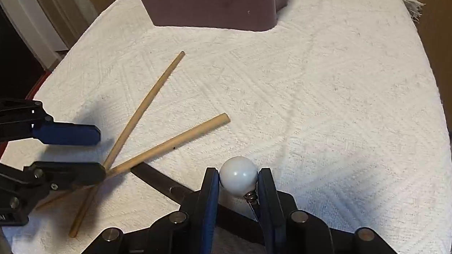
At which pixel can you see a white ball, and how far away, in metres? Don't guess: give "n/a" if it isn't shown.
239,172, 0.116 m
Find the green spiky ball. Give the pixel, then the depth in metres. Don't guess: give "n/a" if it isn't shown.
n/a
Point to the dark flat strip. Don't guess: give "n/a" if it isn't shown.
160,179
